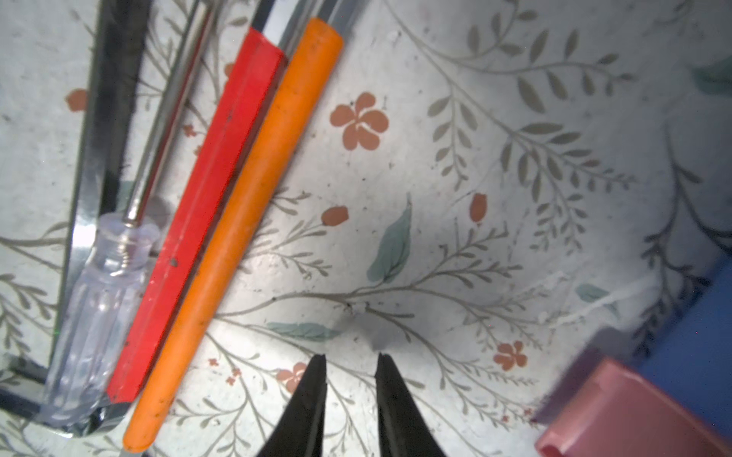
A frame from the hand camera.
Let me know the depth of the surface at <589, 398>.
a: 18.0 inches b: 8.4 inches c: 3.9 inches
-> c
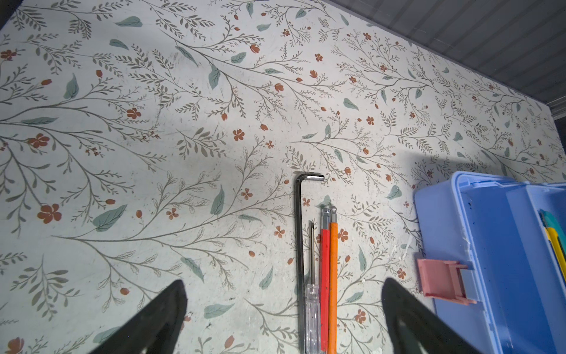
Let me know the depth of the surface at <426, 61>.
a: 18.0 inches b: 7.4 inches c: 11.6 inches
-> a
